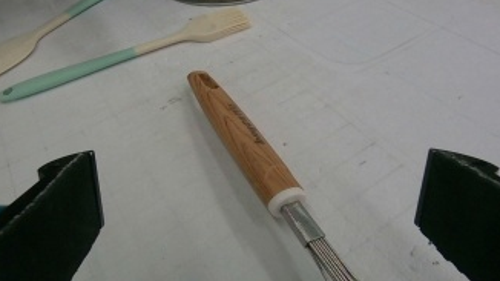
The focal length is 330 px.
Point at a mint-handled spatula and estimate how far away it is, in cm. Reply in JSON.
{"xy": [11, 52], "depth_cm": 28.3}
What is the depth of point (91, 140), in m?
0.214
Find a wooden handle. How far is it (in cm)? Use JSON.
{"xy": [269, 175], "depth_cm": 15.6}
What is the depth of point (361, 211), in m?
0.167
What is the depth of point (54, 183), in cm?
6.2
